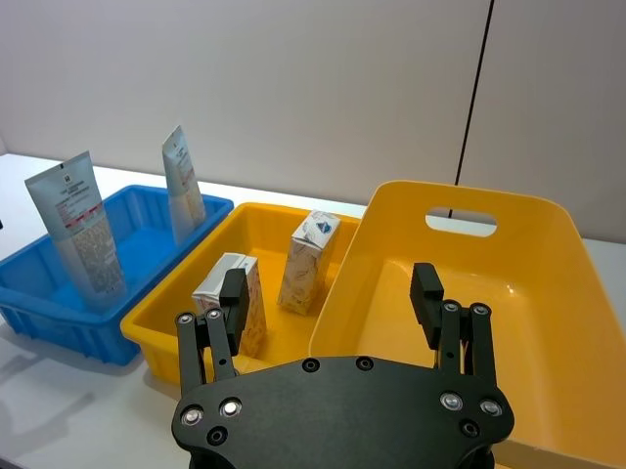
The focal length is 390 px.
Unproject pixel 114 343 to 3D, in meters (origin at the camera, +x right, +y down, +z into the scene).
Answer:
(-0.187, 0.104, 0.357)

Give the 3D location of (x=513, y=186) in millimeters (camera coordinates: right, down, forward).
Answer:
(279, -66, 536)

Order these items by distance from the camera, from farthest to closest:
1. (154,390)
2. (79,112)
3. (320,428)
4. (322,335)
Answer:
1. (79,112)
2. (154,390)
3. (322,335)
4. (320,428)

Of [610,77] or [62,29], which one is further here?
[62,29]

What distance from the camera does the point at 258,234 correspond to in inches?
20.33

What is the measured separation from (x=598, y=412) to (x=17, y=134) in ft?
3.433

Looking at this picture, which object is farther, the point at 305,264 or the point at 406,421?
the point at 305,264

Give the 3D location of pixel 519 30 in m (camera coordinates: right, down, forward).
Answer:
(0.232, -0.228, 0.429)

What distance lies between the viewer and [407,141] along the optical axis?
547 mm

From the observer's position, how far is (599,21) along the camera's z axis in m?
0.403

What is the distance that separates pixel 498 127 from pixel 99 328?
50.7 centimetres

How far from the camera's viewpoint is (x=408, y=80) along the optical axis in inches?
19.60

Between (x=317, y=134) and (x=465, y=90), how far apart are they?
0.708 feet

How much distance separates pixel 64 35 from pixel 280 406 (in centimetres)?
76.3

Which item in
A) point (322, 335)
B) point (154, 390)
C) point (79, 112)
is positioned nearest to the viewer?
point (322, 335)

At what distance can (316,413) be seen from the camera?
10.6 centimetres

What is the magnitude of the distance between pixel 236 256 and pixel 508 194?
288 millimetres

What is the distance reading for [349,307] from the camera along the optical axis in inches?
14.79

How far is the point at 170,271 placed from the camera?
1.332ft

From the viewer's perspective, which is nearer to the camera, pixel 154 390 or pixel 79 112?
pixel 154 390

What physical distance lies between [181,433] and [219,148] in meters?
0.613

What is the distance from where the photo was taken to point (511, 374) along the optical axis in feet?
1.174

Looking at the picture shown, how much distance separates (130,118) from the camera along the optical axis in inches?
27.18
